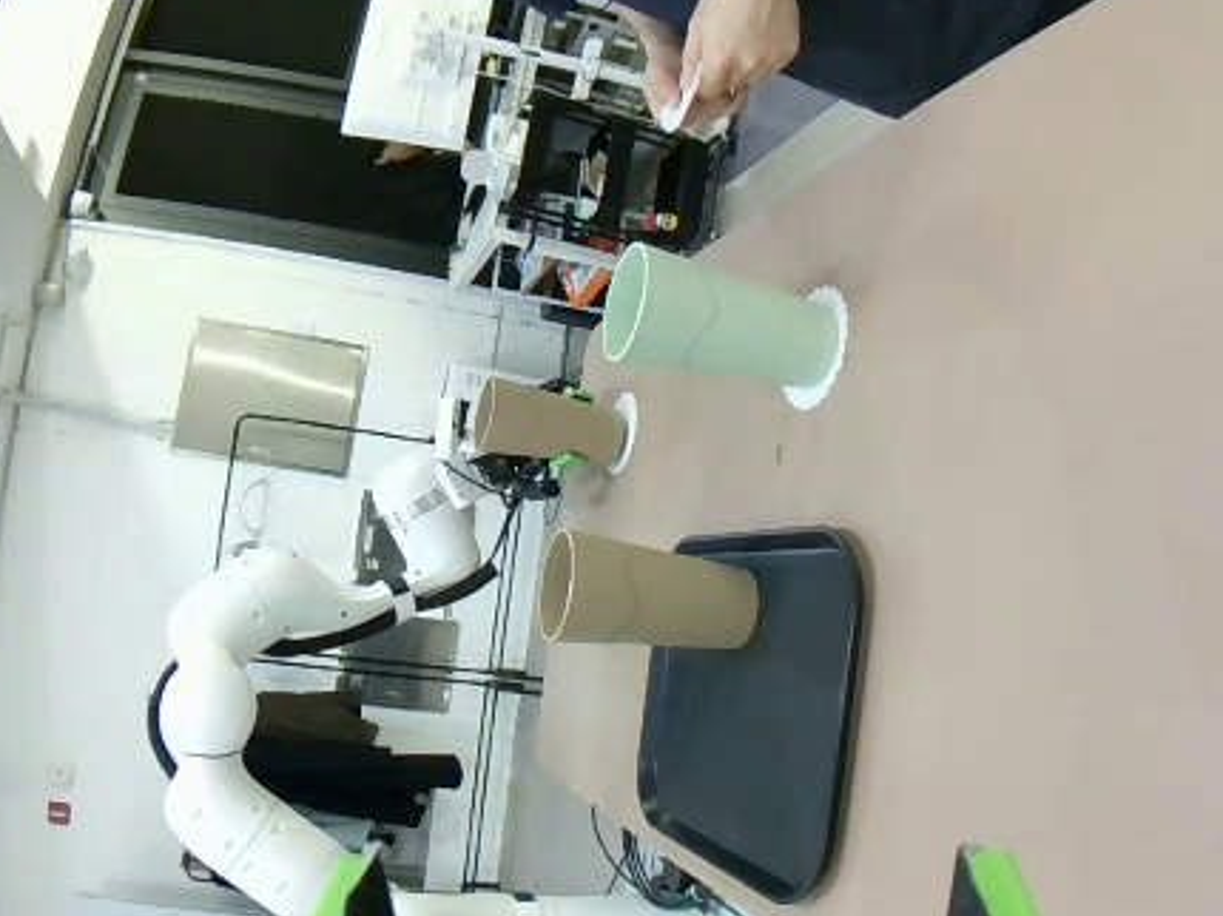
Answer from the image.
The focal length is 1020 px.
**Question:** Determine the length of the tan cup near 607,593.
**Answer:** 17.0 cm.

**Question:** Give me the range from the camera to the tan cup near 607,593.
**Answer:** 74.2 cm.

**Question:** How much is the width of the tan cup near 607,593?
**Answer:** 7.1 cm.

